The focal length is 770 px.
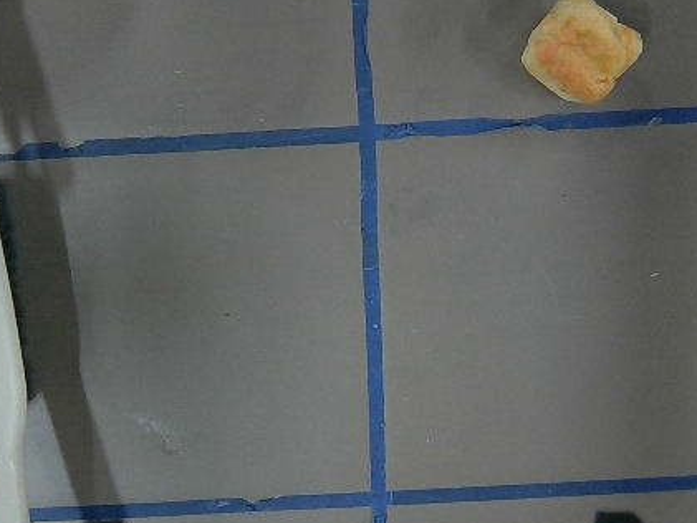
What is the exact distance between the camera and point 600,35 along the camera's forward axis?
0.437 metres

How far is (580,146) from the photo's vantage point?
1.588 ft

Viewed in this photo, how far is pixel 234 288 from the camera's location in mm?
484

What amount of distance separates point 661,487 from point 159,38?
0.433 m

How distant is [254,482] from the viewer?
1.659 feet

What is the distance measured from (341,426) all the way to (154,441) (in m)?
0.123

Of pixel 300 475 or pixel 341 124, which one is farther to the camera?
pixel 300 475

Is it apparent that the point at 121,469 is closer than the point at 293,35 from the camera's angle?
No

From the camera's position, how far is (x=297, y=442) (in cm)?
50.3

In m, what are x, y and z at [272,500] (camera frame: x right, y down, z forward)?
(-0.050, 0.158, 0.508)

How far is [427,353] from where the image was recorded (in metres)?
0.499

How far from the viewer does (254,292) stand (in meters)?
0.486

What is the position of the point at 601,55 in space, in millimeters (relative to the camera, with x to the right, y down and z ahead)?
(141, -115, 440)

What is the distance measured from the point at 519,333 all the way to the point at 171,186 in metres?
0.239

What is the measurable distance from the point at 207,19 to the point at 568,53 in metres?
0.210

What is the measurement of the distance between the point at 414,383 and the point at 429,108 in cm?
17.4

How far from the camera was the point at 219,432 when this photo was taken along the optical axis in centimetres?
49.9

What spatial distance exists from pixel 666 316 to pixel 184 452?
322 mm

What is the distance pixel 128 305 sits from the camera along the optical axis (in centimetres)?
48.2

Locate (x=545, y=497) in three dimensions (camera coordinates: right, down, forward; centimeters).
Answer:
(13.0, 15.6, 52.0)
